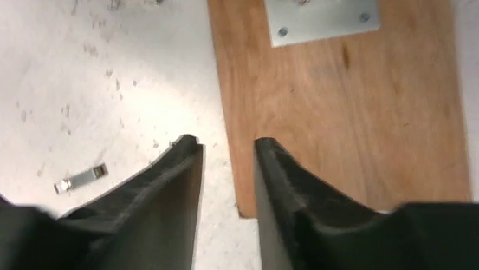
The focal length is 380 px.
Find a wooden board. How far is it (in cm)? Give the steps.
Location: (352, 96)
Opposite edges: (219, 79), (454, 49)
Span in pixels = √((454 - 219)² + (79 - 49)²) = 237 px
Real span ≈ 22.0 cm
Depth = focal length · real span / span in pixels = 380 · 22.0 / 237 = 35.3 cm
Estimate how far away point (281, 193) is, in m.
0.087
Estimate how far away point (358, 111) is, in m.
0.357
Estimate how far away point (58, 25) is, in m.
0.432
